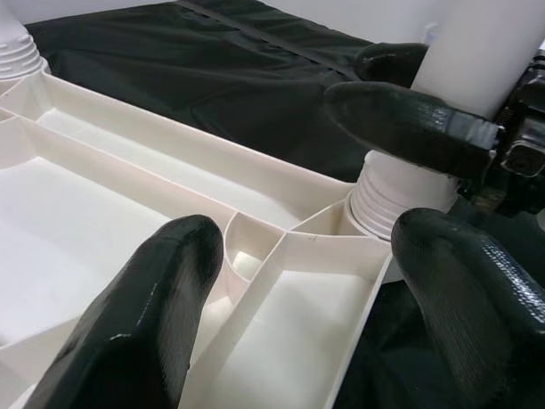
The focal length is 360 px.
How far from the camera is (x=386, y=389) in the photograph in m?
0.162

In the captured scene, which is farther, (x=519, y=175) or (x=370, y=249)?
(x=370, y=249)

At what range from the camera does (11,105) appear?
25.5 cm

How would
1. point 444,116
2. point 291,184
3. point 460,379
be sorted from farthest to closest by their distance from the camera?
point 291,184 → point 444,116 → point 460,379

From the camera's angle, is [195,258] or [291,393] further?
[291,393]

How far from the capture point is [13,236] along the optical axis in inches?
8.24

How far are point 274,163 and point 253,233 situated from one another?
0.056 metres

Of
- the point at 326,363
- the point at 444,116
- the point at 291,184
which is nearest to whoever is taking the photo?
the point at 444,116

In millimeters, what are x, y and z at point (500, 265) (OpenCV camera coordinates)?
(42, 11, 65)

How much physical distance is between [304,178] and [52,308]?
150mm

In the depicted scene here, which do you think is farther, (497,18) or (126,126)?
(126,126)

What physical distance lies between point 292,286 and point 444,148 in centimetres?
10.0

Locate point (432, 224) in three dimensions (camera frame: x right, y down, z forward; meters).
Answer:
(0.037, 0.005, 0.084)

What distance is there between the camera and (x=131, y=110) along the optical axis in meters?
0.260

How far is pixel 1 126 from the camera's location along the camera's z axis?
24.0 cm

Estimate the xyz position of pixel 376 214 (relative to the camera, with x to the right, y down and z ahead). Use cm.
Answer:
(5.2, 0.5, 18.1)

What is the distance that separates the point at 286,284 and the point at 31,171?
0.193 meters

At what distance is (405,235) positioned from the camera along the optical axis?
0.091 meters

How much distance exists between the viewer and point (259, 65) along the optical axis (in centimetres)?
41.4

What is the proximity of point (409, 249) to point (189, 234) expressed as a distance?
0.053 metres

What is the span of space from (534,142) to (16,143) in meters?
0.289

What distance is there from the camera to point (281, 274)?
0.186 metres

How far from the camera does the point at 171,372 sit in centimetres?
6.5
